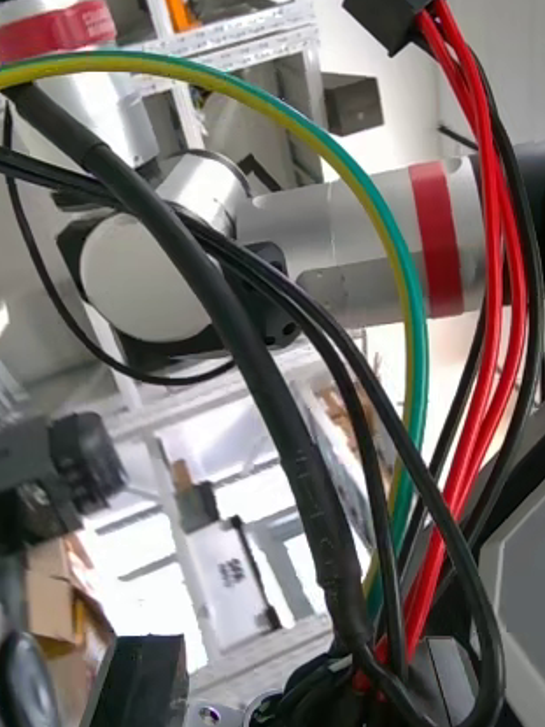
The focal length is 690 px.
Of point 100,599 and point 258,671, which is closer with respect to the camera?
point 258,671

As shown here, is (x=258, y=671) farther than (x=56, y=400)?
No

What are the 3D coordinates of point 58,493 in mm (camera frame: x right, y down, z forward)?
(-863, 526, 2833)

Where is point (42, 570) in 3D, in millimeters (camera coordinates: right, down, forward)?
(-961, 870, 2940)

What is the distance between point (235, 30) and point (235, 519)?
6.675 ft

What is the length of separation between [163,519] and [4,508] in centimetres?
76.7

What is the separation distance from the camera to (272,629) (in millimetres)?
2855

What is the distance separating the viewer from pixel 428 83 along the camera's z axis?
304.8cm

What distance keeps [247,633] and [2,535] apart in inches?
42.50

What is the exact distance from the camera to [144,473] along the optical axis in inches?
129.42

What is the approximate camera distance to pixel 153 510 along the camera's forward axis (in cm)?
331.9

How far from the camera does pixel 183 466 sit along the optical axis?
3357 millimetres

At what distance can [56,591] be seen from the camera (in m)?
2.923

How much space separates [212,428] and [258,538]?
1.868ft

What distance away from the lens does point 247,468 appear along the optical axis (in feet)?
11.001

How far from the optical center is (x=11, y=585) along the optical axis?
293.8cm

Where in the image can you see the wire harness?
(495, 228)
